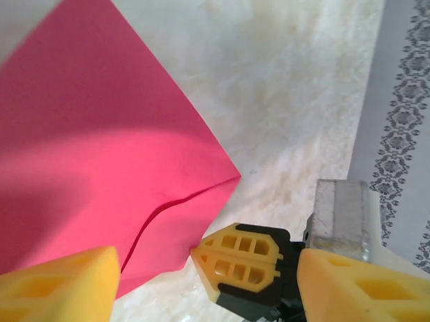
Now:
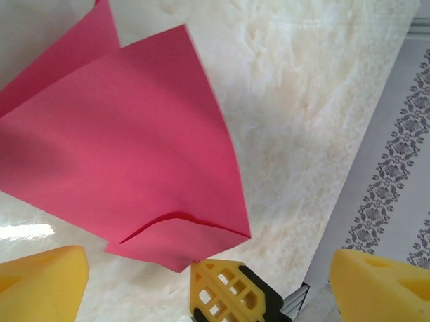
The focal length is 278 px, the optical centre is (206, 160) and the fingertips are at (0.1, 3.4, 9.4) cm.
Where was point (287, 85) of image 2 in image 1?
[262, 13]
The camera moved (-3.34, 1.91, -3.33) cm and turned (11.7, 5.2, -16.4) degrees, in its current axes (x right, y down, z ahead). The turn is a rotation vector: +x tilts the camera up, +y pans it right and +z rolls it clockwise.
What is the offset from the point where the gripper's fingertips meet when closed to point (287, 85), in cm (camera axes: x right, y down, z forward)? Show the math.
Same point in image 1: (262, 13)
Lens distortion: small
With the camera's turn undone = (262, 13) rotated by (-11.7, -5.2, 16.4) degrees = (261, 96)
Parallax in x = 261 - 287 = -26 px
Pixels from centre = 261 - 206 = 55 px
Depth = (focal length * move right - pixels from centre * move ahead) / parallax = (278 * (-3.34) - 55 * (-3.33)) / (-26) = (-928.52 - (-183.15)) / (-26) = -745.37 / (-26) = 28.7 cm
Right of the camera = (x - centre x) * depth / focal length = (287 - 206) * 28.7 / 278 = 8.4 cm
Down from the camera = (y - centre y) * depth / focal length = (85 - 160) * 28.7 / 278 = -7.7 cm
Offset = (right, down, depth) - fingertips = (8.4, -7.7, 28.7) - (0.1, 3.4, 9.4) = (8.3, -11.1, 19.3) cm
Would the fingertips close on that exact spot? no
